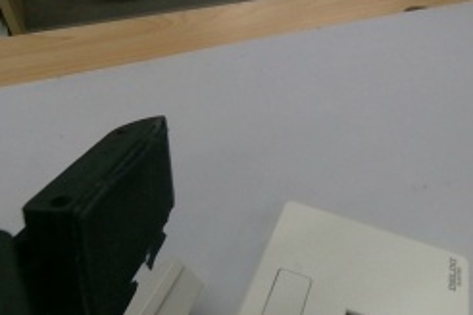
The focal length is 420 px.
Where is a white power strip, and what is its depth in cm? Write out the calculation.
Position in the image: (352, 283)
Opposite edges: (258, 271), (466, 271)
Span in the image = 466 - 258 = 208 px
True span ≈ 8.7 cm
Depth = focal length × true span / span in the image = 420 × 8.7 / 208 = 17.6 cm
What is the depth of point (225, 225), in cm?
20.7
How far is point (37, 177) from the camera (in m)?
0.216
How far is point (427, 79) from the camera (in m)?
0.320
